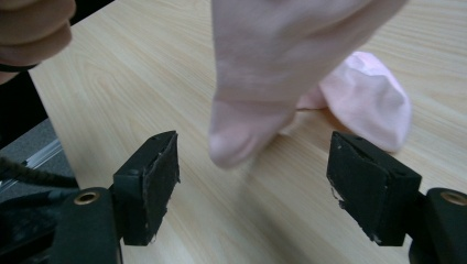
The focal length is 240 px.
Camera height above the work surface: 15.6 cm
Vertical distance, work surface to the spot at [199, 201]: 0.0 cm
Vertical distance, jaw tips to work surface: 6.2 cm
